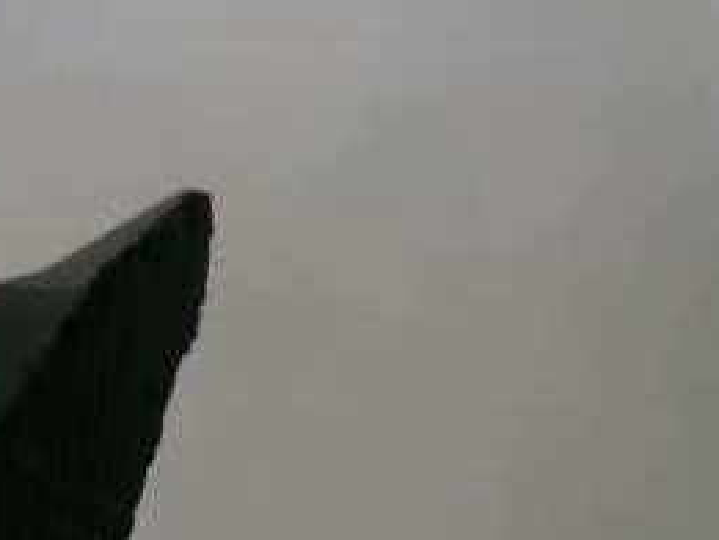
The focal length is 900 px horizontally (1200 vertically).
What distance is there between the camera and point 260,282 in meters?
0.553

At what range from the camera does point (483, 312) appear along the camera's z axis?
51.1 centimetres

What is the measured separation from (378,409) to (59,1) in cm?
26.3

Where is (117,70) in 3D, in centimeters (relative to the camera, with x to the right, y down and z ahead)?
(-14.1, -9.0, 55.4)

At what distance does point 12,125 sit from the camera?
585mm

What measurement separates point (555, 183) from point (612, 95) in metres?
0.048

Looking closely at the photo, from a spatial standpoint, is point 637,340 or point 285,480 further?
point 285,480

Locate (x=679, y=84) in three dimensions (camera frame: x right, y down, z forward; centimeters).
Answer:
(16.9, -7.3, 44.9)

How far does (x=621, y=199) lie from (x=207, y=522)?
0.309 m

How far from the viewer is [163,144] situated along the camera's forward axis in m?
0.554

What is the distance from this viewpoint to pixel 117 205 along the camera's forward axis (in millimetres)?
574

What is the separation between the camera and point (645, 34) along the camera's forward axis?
449 millimetres

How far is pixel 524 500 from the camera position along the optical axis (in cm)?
52.6

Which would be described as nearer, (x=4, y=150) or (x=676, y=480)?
(x=676, y=480)

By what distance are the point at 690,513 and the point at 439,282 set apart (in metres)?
0.175

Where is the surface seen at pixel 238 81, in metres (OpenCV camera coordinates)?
(-0.067, -0.082, 0.530)

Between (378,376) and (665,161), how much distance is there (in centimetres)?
19.3

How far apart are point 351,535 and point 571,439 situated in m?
0.149

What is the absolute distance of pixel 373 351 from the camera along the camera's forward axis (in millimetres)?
538

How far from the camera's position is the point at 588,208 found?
47.8 centimetres
